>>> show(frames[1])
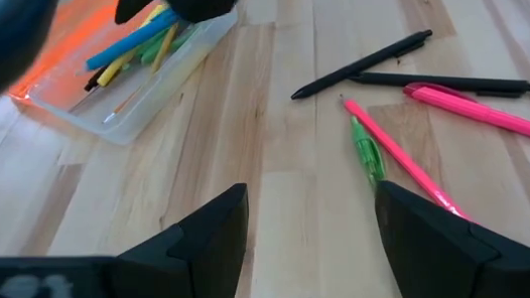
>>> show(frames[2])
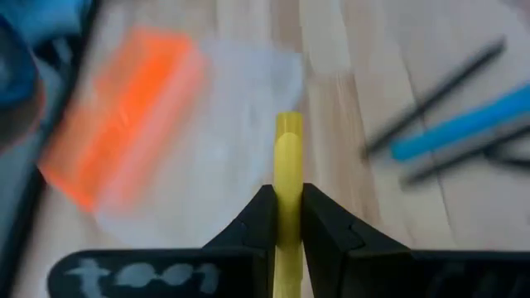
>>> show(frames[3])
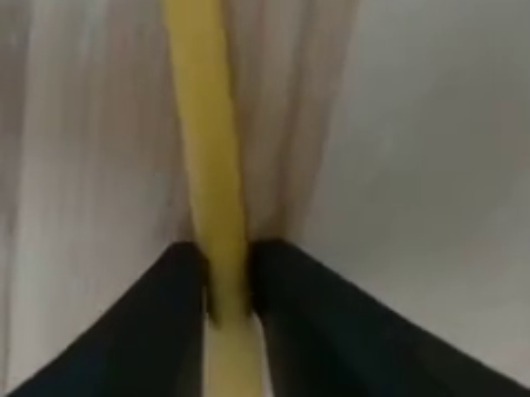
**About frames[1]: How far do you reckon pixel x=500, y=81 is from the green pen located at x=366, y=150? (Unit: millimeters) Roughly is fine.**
The distance is about 120 millimetres.

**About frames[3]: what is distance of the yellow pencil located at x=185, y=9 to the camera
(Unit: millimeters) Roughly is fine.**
Depth: 75 millimetres.

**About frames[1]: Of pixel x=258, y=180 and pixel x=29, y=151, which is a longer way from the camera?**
Pixel x=29, y=151 is the more distant one.

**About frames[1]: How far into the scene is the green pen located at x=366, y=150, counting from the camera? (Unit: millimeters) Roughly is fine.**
239 millimetres or so.

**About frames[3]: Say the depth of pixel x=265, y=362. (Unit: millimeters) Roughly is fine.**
Pixel x=265, y=362 sits about 100 millimetres away.

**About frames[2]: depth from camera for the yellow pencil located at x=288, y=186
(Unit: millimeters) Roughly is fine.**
About 95 millimetres.

